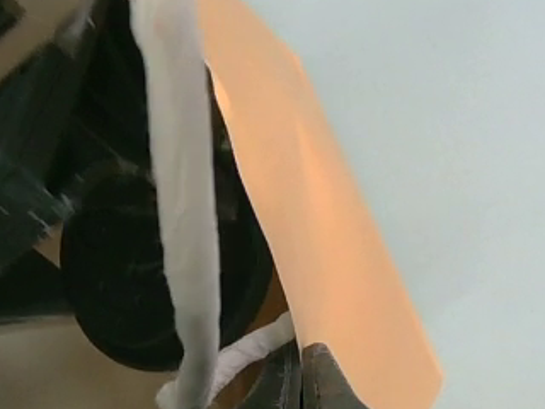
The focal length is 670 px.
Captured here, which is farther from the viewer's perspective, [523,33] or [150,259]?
[523,33]

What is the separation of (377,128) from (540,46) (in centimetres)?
17.8

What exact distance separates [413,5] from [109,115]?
1.294 feet

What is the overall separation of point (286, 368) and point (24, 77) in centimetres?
8.0

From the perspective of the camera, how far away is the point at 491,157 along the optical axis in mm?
519

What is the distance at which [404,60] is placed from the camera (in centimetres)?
51.3

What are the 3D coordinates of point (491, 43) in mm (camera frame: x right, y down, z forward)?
(176, -129, 543)

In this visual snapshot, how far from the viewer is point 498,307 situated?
0.49 m

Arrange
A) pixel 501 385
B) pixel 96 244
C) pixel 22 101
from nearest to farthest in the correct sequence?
pixel 22 101
pixel 96 244
pixel 501 385

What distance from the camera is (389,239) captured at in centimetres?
47.6

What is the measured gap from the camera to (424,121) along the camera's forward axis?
1.663ft

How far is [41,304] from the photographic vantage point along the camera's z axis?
0.784 feet

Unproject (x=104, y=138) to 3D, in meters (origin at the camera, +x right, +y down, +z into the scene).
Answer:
(-0.041, -0.016, 0.167)

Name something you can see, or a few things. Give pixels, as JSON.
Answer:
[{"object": "white cord handle", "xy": [172, 121]}]

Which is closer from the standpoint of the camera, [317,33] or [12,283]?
[12,283]

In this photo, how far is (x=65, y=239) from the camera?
0.834 ft

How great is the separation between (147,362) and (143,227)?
0.05m

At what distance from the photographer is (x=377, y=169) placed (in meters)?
0.49
